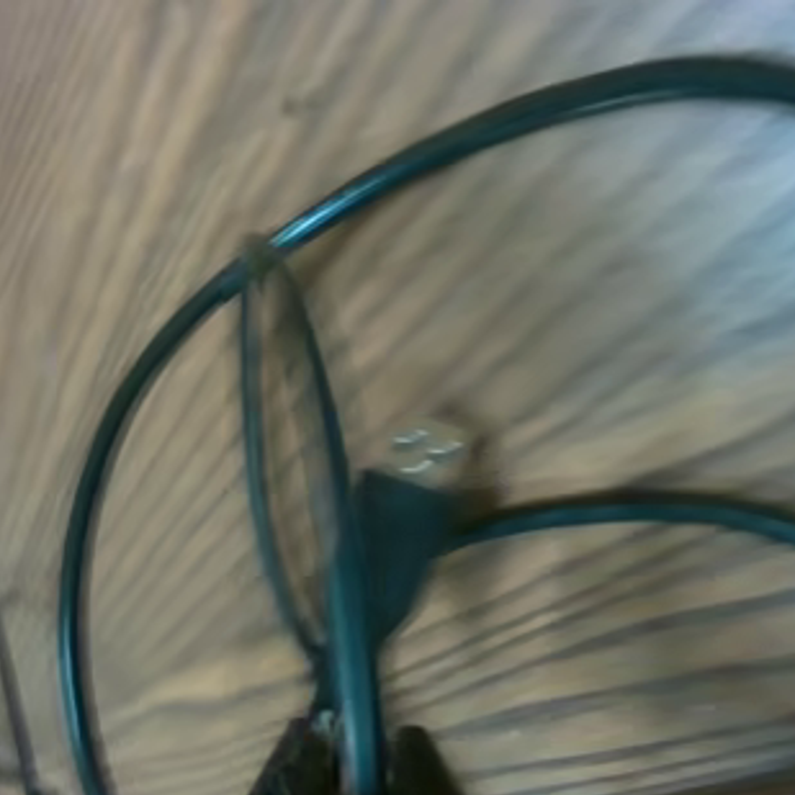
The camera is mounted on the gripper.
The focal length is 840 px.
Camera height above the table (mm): 116
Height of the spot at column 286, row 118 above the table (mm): 0
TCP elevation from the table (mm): 59
